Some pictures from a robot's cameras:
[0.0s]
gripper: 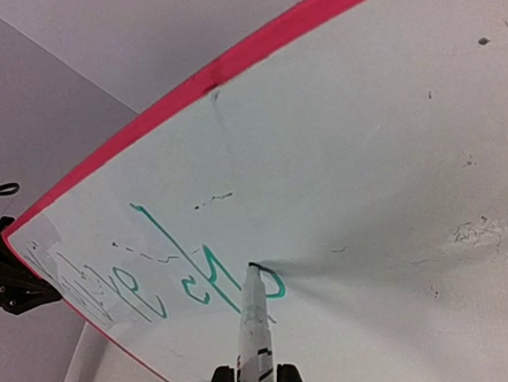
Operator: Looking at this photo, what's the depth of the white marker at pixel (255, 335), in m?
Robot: 0.108 m
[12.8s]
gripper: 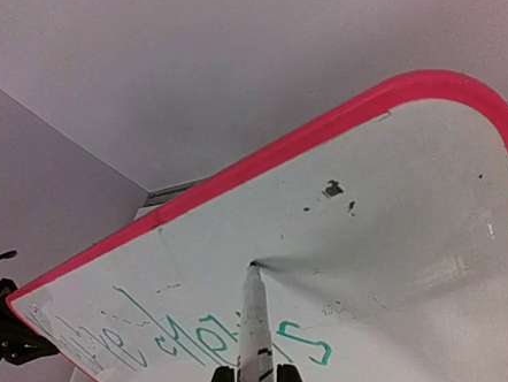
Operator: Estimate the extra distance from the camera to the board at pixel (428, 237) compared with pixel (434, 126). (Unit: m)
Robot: 0.021 m
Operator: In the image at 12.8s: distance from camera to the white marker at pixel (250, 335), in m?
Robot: 0.105 m
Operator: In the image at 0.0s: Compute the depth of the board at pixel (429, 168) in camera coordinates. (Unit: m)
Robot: 0.083 m
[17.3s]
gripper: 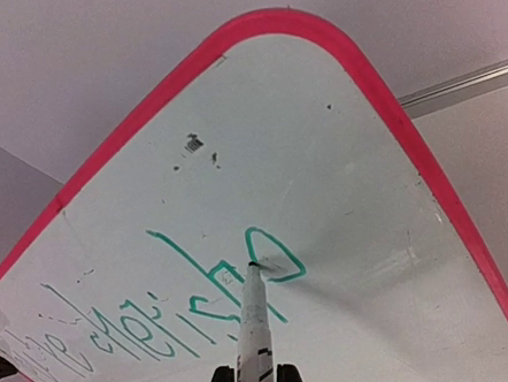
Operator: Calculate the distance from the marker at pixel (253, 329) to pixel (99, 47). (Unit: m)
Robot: 0.518 m
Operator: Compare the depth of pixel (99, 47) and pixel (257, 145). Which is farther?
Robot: pixel (99, 47)
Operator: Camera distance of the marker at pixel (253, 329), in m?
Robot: 0.110 m
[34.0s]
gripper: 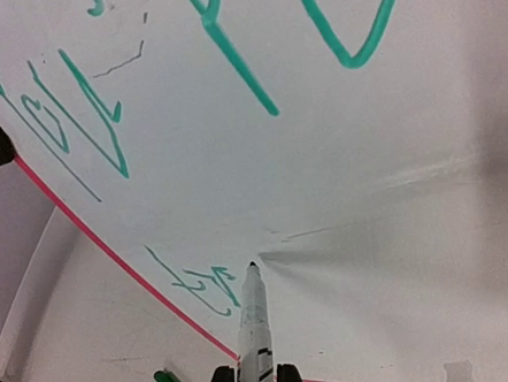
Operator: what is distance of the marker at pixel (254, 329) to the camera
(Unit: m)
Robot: 0.112 m
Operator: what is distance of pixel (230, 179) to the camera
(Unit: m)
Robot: 0.118 m
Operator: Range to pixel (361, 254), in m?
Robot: 0.127 m
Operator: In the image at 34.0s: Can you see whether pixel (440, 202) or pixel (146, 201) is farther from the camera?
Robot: pixel (146, 201)
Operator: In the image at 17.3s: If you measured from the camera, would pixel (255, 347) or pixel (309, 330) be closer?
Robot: pixel (255, 347)
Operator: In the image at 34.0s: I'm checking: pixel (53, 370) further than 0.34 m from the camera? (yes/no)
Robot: yes
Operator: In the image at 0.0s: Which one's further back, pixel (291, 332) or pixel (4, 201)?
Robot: pixel (4, 201)
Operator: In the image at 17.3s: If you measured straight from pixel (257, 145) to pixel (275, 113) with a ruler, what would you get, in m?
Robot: 0.011 m
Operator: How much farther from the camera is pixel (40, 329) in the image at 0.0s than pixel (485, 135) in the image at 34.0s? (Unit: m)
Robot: 0.660 m
